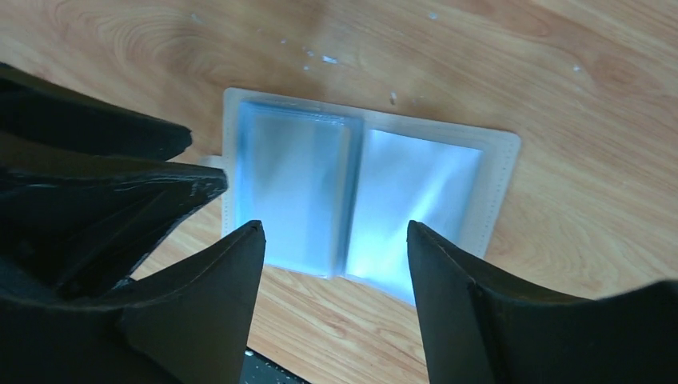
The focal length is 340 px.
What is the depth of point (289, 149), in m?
0.189
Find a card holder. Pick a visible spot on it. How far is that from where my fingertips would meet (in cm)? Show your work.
Where the fingertips would meet: pixel (321, 231), depth ≈ 14.9 cm
Card holder: pixel (342, 171), depth ≈ 18.8 cm
Ahead = object depth - fingertip depth = 18.8 - 14.9 = 3.9 cm
Right of the fingertips ≈ 1.0 cm
Down from the fingertips ≈ -2.8 cm
Total distance = √(ahead² + right² + down²) = √(3.9² + 1.0² + (-2.8)²) = 4.9 cm
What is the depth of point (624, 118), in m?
0.155
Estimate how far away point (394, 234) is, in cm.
19.2
